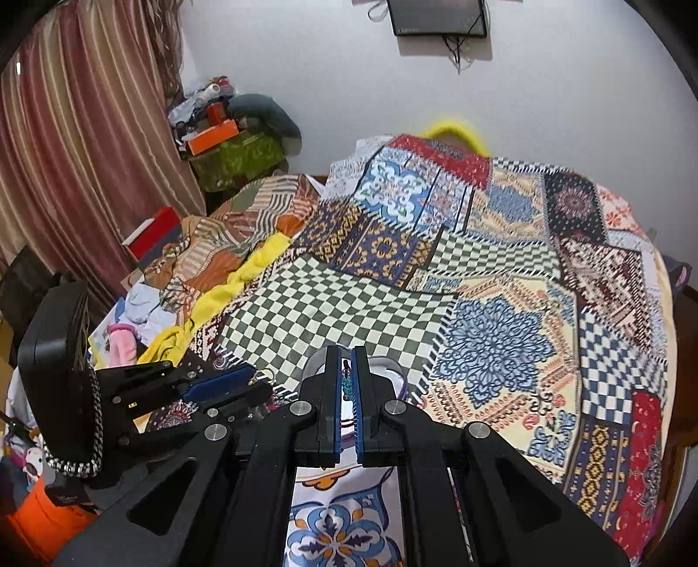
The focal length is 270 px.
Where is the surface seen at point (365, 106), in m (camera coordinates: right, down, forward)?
(0.128, -0.923, 1.138)

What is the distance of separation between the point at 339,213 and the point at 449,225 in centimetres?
19.6

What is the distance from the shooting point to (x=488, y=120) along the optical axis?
892mm

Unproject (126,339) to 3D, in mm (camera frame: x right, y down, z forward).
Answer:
(-564, 133, 537)

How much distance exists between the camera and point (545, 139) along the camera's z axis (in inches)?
31.06

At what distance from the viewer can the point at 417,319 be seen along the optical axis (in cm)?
29.8

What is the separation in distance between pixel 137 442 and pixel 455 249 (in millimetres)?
455

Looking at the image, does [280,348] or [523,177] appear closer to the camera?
[280,348]

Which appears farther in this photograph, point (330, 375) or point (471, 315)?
point (471, 315)

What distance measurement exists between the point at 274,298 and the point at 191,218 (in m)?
0.775

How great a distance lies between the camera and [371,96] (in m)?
1.076

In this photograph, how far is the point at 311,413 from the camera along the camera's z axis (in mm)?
74

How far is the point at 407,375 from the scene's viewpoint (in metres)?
0.254

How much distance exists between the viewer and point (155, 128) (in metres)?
1.169

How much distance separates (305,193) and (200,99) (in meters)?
1.061

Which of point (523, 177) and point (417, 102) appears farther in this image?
point (417, 102)

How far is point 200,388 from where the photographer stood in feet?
0.525
